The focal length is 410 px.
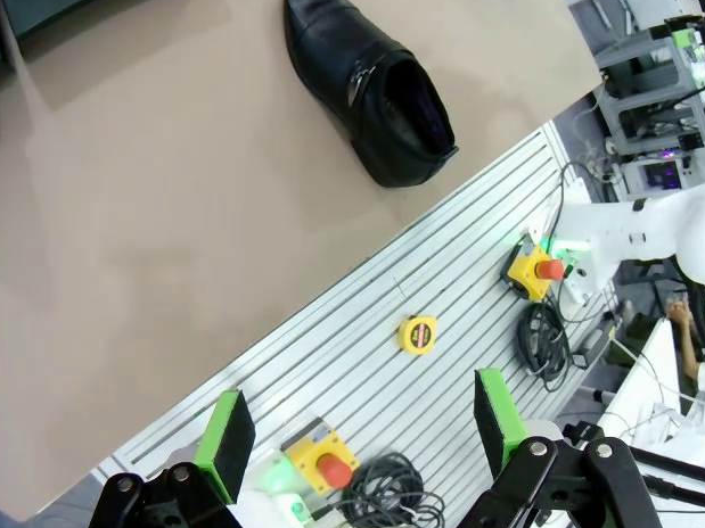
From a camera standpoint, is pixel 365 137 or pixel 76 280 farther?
pixel 365 137

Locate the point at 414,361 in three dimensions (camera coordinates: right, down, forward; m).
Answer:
(0.099, 0.156, 0.649)

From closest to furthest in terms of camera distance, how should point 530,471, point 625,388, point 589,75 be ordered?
point 530,471 → point 589,75 → point 625,388

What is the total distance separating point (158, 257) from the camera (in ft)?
1.170

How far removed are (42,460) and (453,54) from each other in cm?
69.3

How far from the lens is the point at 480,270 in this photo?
2.316 feet

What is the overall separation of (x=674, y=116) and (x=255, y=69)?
104.76 inches

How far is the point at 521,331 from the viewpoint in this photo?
2.378 feet

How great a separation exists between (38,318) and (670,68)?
2924 mm

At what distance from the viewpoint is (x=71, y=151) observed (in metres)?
0.315

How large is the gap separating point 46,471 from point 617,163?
2.977 metres

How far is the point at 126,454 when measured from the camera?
0.457 meters

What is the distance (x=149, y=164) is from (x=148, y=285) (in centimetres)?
11.3

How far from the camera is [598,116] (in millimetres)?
2192

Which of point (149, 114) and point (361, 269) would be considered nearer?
point (149, 114)

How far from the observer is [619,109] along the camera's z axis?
2.013 meters

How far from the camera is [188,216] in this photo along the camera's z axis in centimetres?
36.9

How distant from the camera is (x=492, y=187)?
0.717 meters

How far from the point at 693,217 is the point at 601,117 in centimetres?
218.6

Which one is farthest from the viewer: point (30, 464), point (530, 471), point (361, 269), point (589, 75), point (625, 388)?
point (625, 388)

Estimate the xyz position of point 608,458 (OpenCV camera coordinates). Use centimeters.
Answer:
(6.4, 4.8, 8.1)

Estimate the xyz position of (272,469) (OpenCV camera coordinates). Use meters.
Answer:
(-0.115, 0.295, 0.538)
